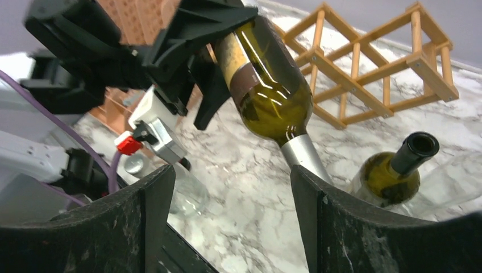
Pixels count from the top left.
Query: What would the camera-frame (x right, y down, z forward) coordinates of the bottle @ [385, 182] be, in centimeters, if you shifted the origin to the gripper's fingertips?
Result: [19.2, 3.9, 17.1]
